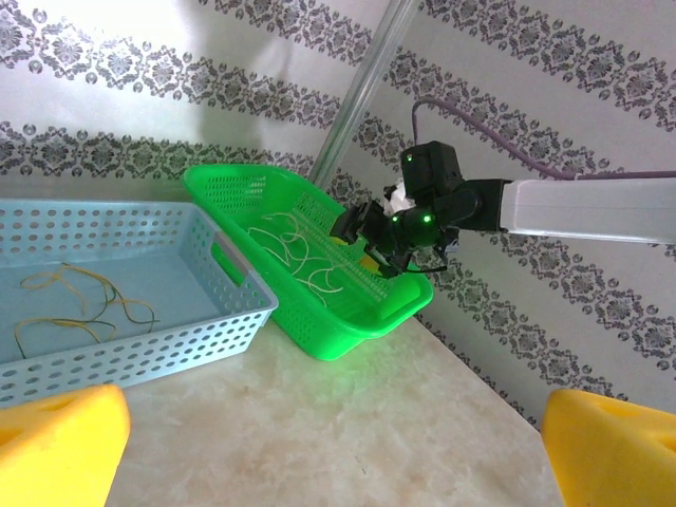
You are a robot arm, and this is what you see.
point (338,43) range from camera: 74.4 centimetres
point (99,223) distance to camera: 48.5 centimetres
farther target (point (617,68), point (413,50)): Point (413,50)
point (21,134) camera range: 50.0 centimetres
point (149,318) distance from point (99,223): 12.7 centimetres
point (149,318) depth value: 47.4 centimetres
sensor-to-point (47,465) distance: 7.0 centimetres
